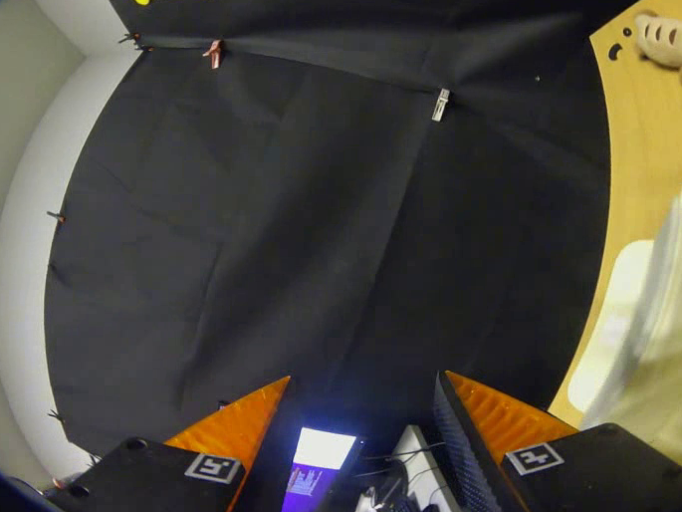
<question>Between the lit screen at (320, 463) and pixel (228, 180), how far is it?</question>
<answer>About 85.6 cm apart.</answer>
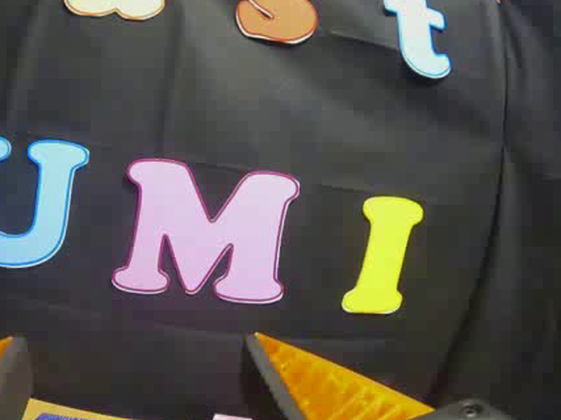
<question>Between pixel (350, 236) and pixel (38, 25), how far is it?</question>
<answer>About 90.7 cm apart.</answer>
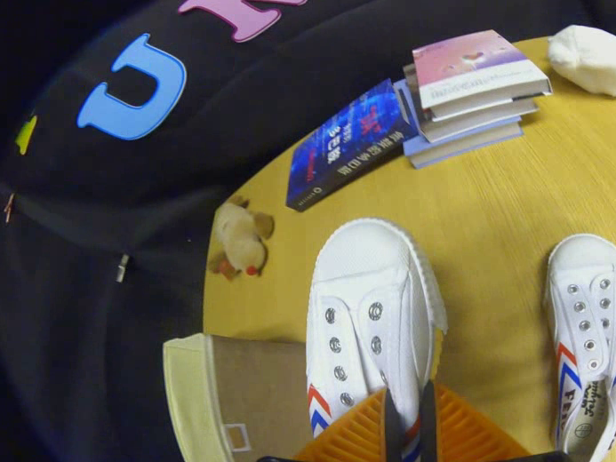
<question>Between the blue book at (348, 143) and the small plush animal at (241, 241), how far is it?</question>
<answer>About 28.7 cm apart.</answer>
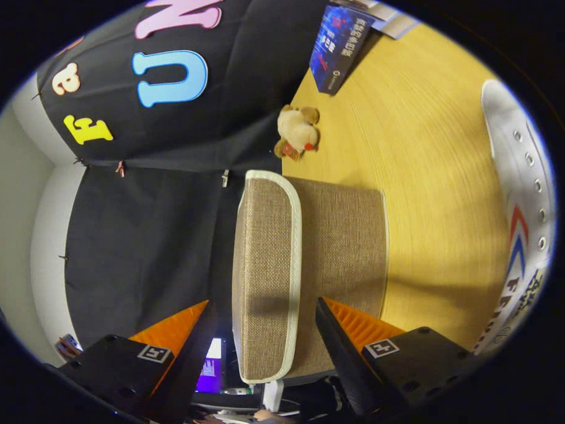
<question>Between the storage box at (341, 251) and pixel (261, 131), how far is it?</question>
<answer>About 85.9 cm apart.</answer>
